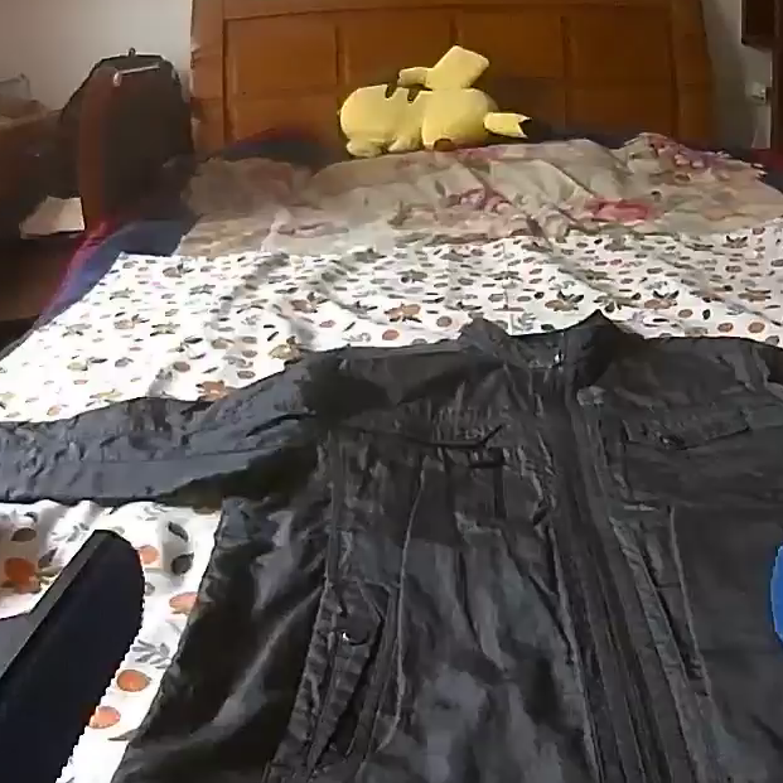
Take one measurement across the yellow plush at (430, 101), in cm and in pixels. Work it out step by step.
Physical span ≈ 37.6 cm
Endpoints: (340, 119), (484, 92)
Span in the image = √((484 − 340)² + (119 − 92)²) = 147 px
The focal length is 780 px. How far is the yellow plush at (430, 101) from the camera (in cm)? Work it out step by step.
Distance = focal length × physical span / span in the image = 780 × 37.6 / 147 = 199.5 cm
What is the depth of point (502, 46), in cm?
208.5
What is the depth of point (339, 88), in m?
2.069
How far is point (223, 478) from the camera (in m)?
0.587
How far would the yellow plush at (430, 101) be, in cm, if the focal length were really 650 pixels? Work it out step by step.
Distance = focal length × physical span / span in the image = 650 × 37.6 / 147 = 166.3 cm
